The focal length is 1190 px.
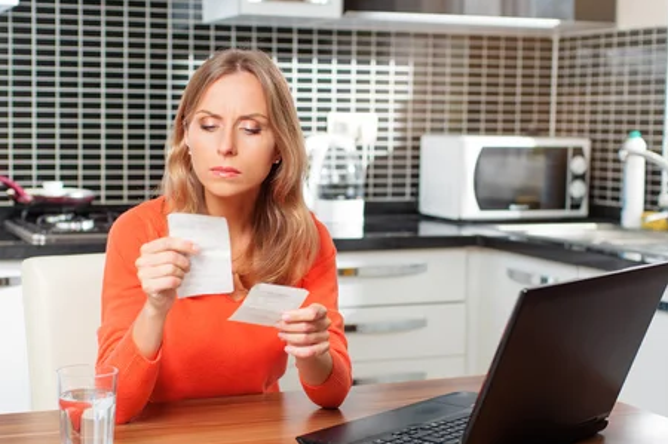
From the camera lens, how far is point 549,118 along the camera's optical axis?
4449 mm

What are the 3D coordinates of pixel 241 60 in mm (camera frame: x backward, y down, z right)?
(-1962, -267, -153)

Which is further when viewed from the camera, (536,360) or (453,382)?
(453,382)

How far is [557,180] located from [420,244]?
0.74 m

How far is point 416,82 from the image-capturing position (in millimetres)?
4244

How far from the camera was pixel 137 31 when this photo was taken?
3.85 metres

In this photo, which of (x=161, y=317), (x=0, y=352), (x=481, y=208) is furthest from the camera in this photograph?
(x=481, y=208)

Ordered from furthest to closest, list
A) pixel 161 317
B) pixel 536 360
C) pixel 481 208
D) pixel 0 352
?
pixel 481 208, pixel 0 352, pixel 161 317, pixel 536 360

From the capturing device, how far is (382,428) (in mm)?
1658

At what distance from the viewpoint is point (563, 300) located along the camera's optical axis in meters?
1.39

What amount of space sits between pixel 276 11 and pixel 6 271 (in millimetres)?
1149

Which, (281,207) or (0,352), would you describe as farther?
(0,352)

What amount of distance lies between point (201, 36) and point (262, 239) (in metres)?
2.06

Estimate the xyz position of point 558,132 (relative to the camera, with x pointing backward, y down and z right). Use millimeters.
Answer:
(-4409, -329, 832)

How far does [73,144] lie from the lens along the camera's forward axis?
12.5 feet

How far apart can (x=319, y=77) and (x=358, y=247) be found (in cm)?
87

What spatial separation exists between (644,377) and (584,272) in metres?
0.35

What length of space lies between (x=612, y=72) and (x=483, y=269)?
0.93m

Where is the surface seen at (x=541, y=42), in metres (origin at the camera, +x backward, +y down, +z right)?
(-4.40, -0.66, 0.76)

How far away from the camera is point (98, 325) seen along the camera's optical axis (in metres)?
2.09

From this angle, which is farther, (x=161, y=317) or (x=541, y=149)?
(x=541, y=149)

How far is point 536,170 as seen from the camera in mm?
3991

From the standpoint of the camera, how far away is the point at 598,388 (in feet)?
5.38
